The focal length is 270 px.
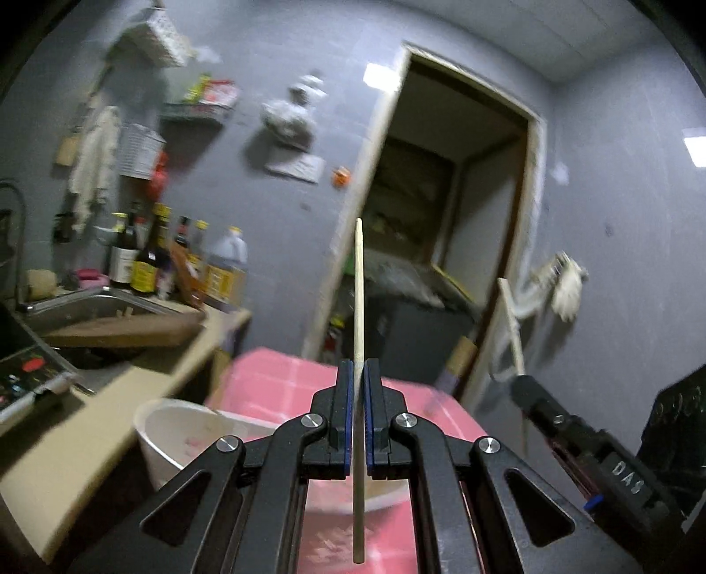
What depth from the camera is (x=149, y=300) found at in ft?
1.946

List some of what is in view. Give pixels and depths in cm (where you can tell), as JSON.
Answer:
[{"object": "white utensil holder", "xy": [177, 431], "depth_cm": 15.1}, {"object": "open doorway", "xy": [441, 247], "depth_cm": 208.9}, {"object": "steel sink", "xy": [80, 305]}, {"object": "pale wooden chopstick", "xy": [358, 283]}, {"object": "counter", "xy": [133, 375], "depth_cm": 29.8}, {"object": "pink checked tablecloth", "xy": [274, 380], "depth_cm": 44.9}]

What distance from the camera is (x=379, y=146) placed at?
83.8cm

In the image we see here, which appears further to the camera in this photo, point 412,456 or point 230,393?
point 230,393

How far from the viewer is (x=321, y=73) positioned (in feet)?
2.423

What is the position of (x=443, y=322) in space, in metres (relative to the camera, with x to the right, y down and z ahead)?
(0.461, 0.129, 1.358)

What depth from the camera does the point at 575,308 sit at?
69.2 centimetres

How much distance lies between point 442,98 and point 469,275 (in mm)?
1157

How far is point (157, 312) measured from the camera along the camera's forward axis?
21.78 inches

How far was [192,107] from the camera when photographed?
0.607 meters

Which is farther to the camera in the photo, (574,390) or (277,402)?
(574,390)

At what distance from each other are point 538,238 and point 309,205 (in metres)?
0.928

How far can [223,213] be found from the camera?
788mm

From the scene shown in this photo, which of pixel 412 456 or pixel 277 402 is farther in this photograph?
pixel 277 402

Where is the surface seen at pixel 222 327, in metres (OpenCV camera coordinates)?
(-0.336, 0.075, 0.627)

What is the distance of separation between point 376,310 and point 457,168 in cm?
152.9

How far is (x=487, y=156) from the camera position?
5.307 ft

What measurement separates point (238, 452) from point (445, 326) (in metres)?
1.403
